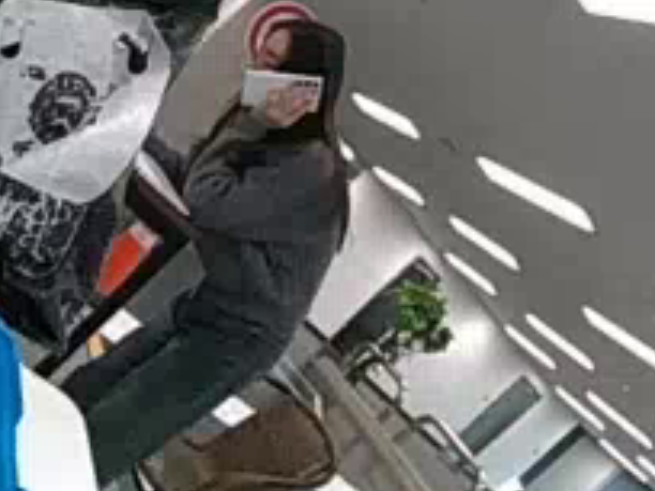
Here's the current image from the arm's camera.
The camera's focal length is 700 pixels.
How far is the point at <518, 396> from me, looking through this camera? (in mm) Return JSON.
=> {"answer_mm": 9583}
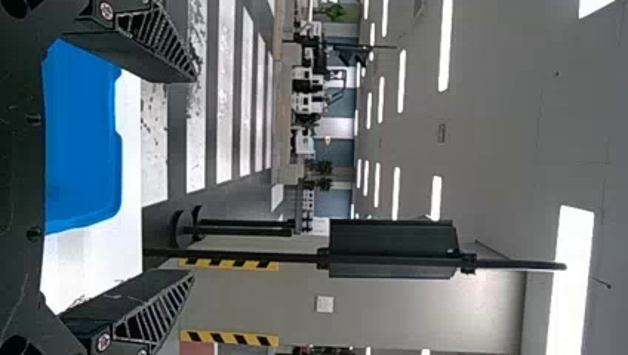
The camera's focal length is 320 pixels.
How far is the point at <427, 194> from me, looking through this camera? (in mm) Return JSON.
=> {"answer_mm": 4757}
